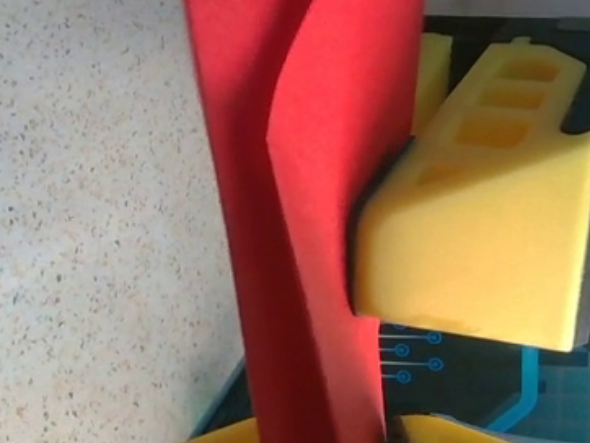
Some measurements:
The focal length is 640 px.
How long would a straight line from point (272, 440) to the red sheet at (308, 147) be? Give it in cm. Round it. 3
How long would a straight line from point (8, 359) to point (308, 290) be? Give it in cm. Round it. 25
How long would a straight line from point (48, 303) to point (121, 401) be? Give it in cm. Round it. 8
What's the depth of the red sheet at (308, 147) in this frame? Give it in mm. 67
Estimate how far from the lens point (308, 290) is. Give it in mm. 67
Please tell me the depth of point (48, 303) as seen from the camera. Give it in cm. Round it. 30
